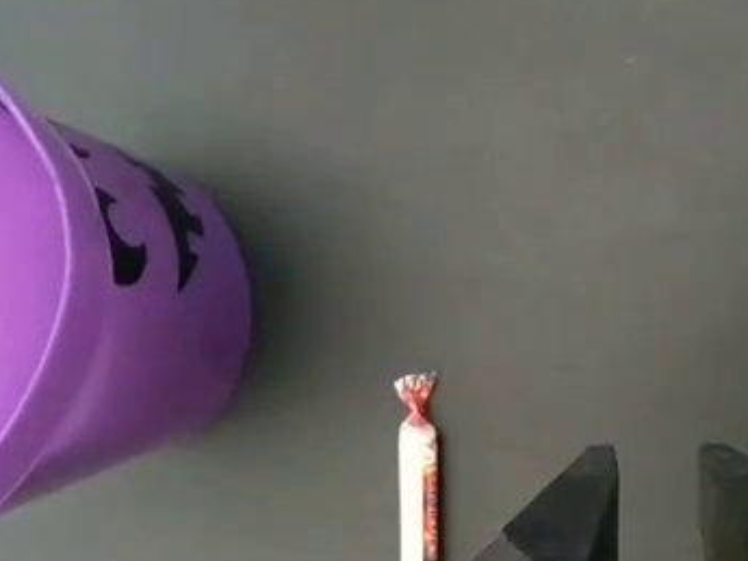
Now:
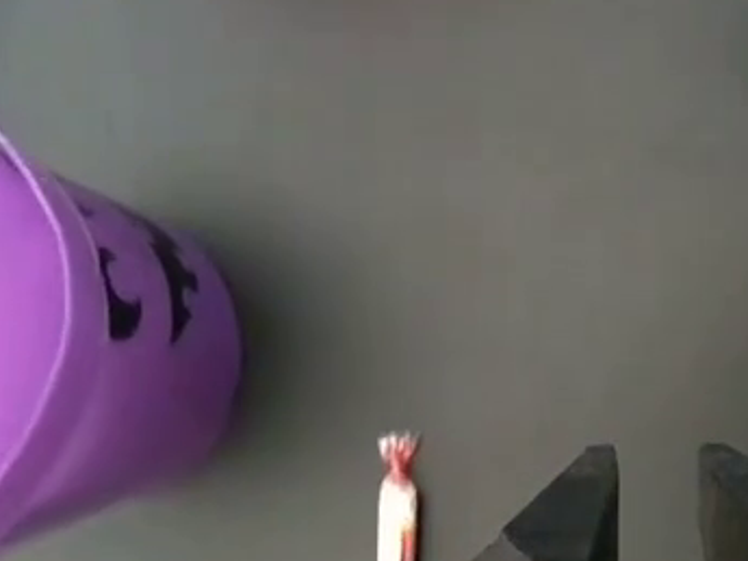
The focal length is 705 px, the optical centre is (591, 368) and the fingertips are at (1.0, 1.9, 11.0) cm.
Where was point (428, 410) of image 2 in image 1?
[443, 349]
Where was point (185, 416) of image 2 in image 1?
[196, 367]
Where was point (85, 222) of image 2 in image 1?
[83, 165]
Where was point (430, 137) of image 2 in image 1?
[434, 67]
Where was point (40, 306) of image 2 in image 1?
[39, 258]
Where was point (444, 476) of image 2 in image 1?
[463, 416]
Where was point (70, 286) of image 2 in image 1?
[70, 238]
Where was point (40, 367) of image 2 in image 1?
[43, 320]
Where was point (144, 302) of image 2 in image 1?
[148, 247]
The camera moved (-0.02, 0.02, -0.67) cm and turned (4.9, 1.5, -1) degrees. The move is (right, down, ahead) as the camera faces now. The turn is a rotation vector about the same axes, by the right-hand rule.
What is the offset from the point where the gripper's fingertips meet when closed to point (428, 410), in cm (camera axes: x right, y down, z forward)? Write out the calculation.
Same point in image 1: (443, 349)
Lens distortion: small
Corrected for the turn = (443, 349) rotated by (-4.9, -1.5, 1) degrees = (423, 407)
Shift in x = 423 - 428 = -5 px, too small to triangulate
Depth: about 25.0 cm
Right of the camera = (x - centre x) * depth / focal length = (428 - 591) * 25.0 / 705 = -5.8 cm
Down from the camera = (y - centre y) * depth / focal length = (410 - 368) * 25.0 / 705 = 1.5 cm
Offset = (right, down, depth) - fingertips = (-5.8, 1.5, 25.0) - (1.0, 1.9, 11.0) = (-6.8, -0.4, 14.0) cm
If I closed now, would that point be between the fingertips? no
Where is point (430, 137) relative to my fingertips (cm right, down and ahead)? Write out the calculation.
Same point in image 1: (434, 67)
Lens distortion: small
Corrected for the turn = (434, 67) rotated by (-4.9, -1.5, 1) degrees = (425, 132)
Shift in x = 425 - 430 = -5 px, too small to triangulate
Depth: about 24.9 cm
Right of the camera = (x - centre x) * depth / focal length = (430 - 591) * 24.9 / 705 = -5.7 cm
Down from the camera = (y - centre y) * depth / focal length = (137 - 368) * 24.9 / 705 = -8.2 cm
Offset = (right, down, depth) - fingertips = (-5.7, -8.2, 24.9) - (1.0, 1.9, 11.0) = (-6.7, -10.1, 13.9) cm
If I closed now, would that point be between the fingertips? no
